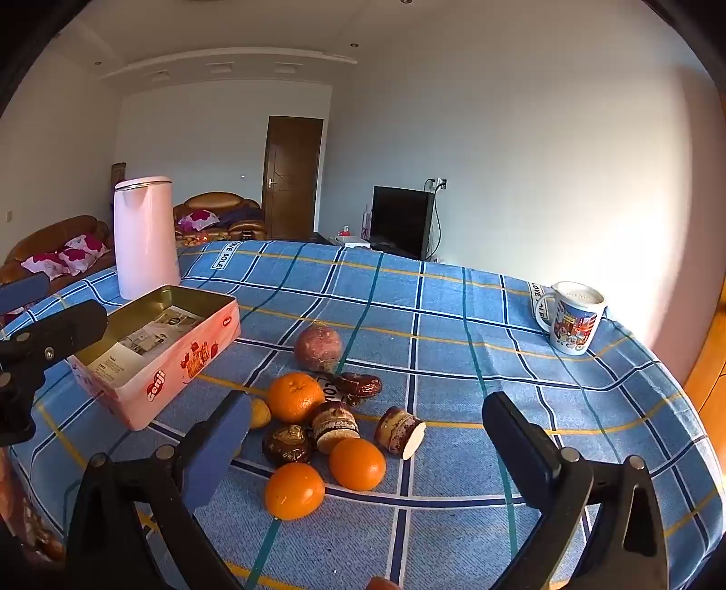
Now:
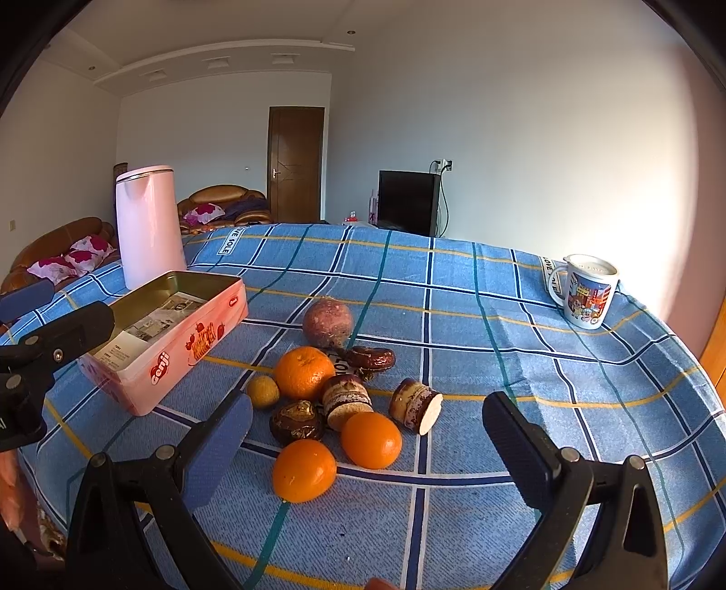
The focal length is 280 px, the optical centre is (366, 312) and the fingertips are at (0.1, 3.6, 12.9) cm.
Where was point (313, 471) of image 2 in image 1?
[303, 491]
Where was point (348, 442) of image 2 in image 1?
[336, 465]
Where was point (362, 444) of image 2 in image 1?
[348, 467]
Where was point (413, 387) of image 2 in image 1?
[398, 415]
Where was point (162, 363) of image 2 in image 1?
[158, 381]
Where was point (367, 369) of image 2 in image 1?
[355, 396]
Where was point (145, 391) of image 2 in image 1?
[141, 407]
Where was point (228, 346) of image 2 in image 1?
[221, 365]
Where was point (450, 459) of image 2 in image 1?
[431, 482]
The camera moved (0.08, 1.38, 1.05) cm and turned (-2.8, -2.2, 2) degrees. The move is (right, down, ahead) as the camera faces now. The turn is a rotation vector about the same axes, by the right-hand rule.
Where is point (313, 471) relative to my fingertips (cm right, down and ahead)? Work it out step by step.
Same point in image 1: (303, 491)
Lens distortion: too large to triangulate
Depth by eye ~ 13.0 cm
Right of the camera ~ -2.8 cm
Down from the camera ~ 8.4 cm
Offset = (right, down, depth) - fingertips = (-2.8, 8.4, 13.0) - (0.1, 3.6, 12.9) = (-2.9, 4.8, 0.1) cm
If I closed now, would that point be between the fingertips? no
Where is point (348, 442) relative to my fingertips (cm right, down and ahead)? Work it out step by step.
Same point in image 1: (336, 465)
Lens distortion: too large to triangulate
Depth by eye ~ 15.9 cm
Right of the camera ~ -1.1 cm
Down from the camera ~ 8.0 cm
Offset = (right, down, depth) - fingertips = (-1.1, 8.0, 15.9) - (0.1, 3.6, 12.9) = (-1.2, 4.4, 3.0) cm
If I closed now, would that point be between the fingertips? no
